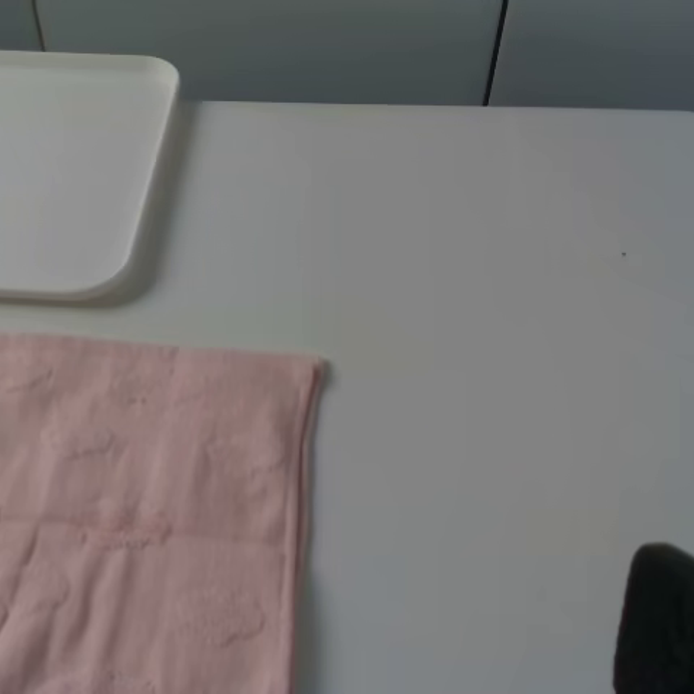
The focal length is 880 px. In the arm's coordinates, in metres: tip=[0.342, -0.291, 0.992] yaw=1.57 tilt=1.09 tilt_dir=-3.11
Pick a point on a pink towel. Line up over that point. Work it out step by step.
Pink towel: at (99, 492)
Where the gripper would land: below the picture
Offset right in the picture ≈ -0.079 m
Offset up in the picture ≈ 0.167 m
Picture right, in the arm's axes = (cos(yaw), sin(yaw)) = (cos(1.57), sin(1.57)) = (0.001, 1.000)
Picture up, in the arm's axes = (-sin(yaw), cos(yaw)) = (-1.000, 0.001)
Move = offset right × picture right + offset up × picture up = -0.079 × (0.001, 1.000) + 0.167 × (-1.000, 0.001) = (-0.167, -0.079) m
Goal = tip + move = (0.342, -0.291) + (-0.167, -0.079) = (0.175, -0.370) m
Length of the move = √((-0.167)² + (-0.079)²) = 0.185 m
Lined up before moving (within 0.02 m)? 0.185 ≥ 0.02, so no
